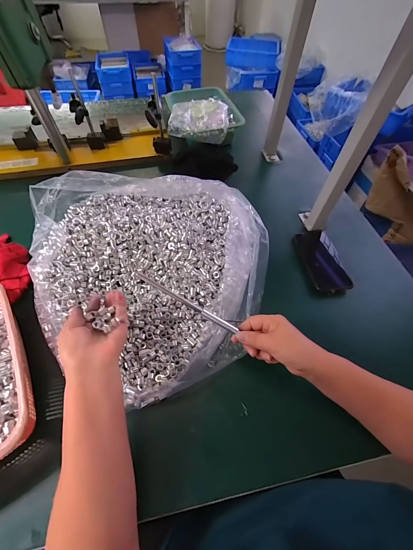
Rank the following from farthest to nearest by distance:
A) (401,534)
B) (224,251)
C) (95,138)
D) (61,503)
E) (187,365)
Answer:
1. (95,138)
2. (224,251)
3. (187,365)
4. (61,503)
5. (401,534)

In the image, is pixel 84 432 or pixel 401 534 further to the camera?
pixel 84 432

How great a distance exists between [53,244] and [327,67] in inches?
90.57

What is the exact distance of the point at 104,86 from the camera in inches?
82.70

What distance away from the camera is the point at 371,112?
37.4 cm

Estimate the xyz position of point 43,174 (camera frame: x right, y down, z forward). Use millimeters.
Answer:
(-460, -284, 704)

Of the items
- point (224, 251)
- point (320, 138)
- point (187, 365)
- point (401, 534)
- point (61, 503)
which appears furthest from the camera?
point (320, 138)

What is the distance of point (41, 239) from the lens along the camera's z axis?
48.2 cm

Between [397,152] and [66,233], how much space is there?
1.314m

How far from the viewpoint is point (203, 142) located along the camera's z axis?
0.726 m

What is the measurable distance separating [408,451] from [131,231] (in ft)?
1.839

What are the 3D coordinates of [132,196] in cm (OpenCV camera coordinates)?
(-16.8, -17.8, 56.3)

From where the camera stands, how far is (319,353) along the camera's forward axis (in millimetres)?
351

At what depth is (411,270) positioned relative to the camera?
4.208 ft

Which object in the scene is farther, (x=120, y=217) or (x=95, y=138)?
(x=95, y=138)

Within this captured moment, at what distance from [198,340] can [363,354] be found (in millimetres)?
384

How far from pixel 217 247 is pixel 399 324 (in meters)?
0.397

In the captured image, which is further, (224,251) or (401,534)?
(224,251)

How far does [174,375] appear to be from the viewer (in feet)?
1.306

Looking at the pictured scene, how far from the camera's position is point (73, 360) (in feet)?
1.001

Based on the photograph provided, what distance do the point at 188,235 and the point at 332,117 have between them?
118.3 cm

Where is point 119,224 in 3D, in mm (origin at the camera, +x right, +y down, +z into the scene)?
(-178, -103, 508)

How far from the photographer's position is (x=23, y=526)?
0.314 metres
